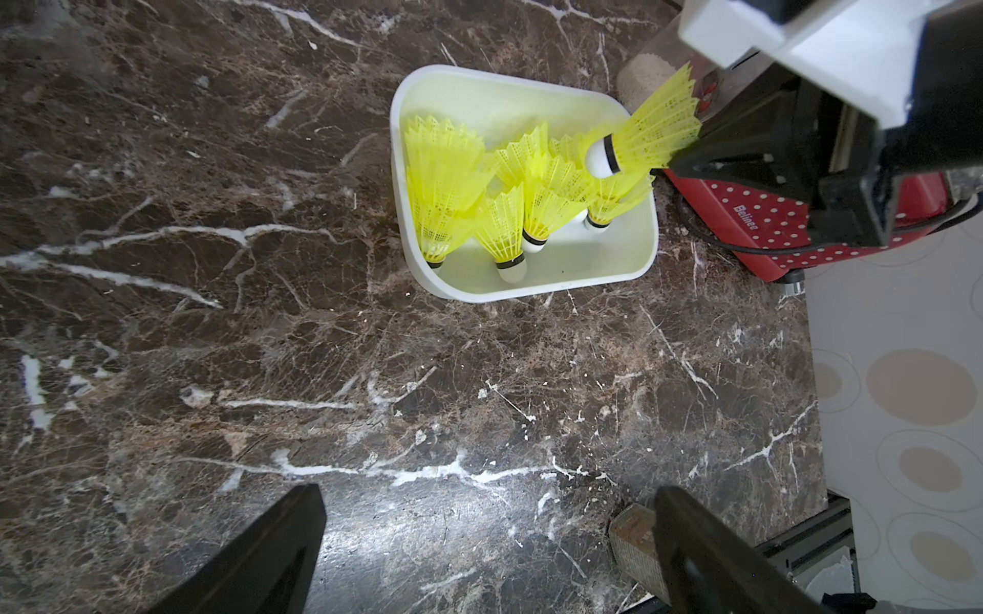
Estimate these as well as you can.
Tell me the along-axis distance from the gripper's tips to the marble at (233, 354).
13 centimeters more.
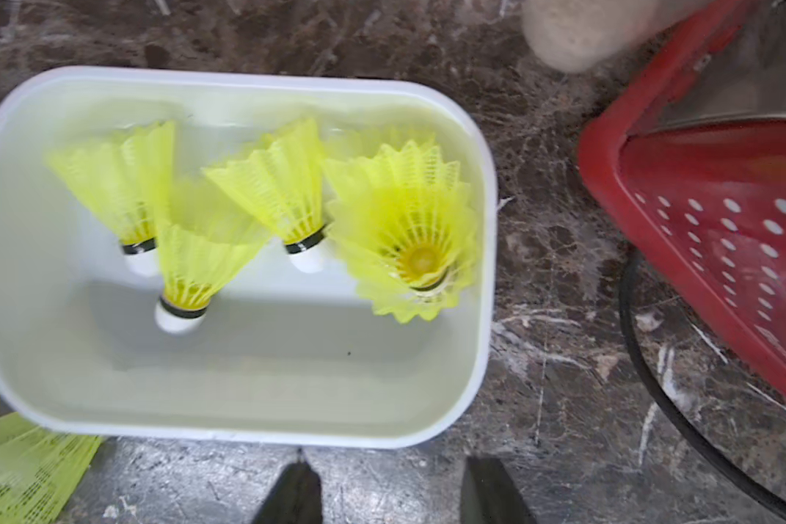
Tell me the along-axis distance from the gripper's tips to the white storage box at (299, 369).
16 centimeters more.
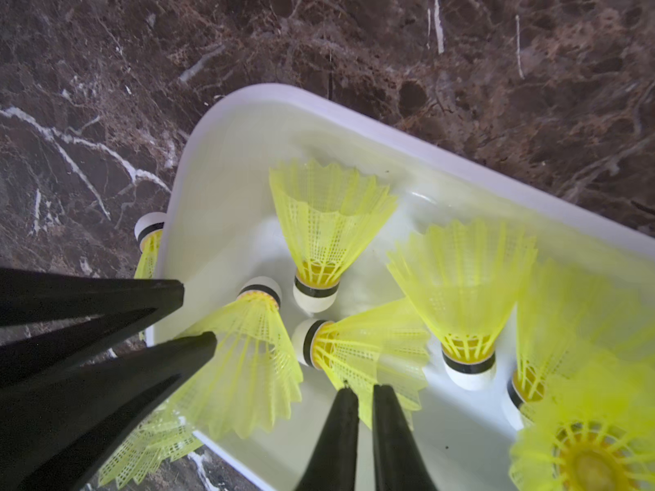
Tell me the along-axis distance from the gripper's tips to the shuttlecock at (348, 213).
7 centimeters more.
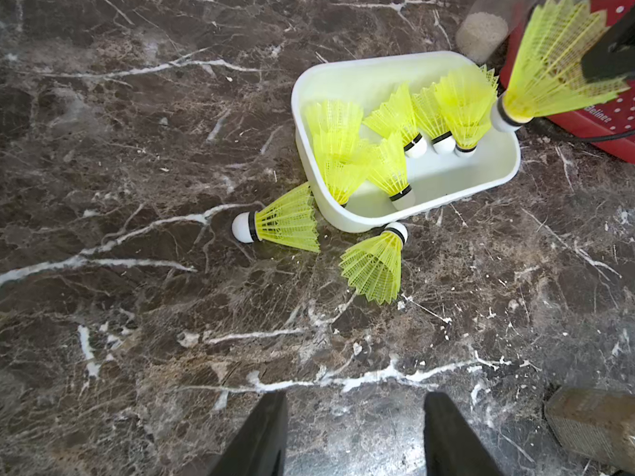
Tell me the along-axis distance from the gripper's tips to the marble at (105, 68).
29 centimeters more.
